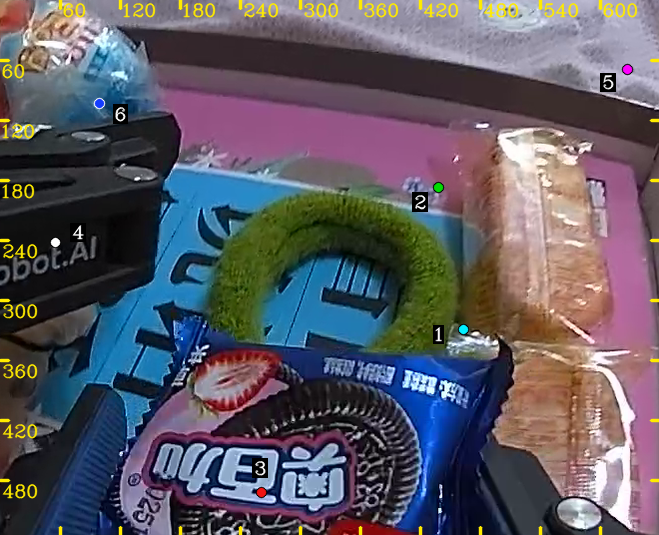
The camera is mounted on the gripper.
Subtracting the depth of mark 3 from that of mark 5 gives 0.18 m.
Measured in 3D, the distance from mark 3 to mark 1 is 0.09 m.
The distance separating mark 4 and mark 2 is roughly 0.17 m.
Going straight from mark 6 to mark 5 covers 0.25 m.
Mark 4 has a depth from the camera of 0.08 m.
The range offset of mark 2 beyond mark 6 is 0.08 m.
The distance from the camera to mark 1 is 0.17 m.
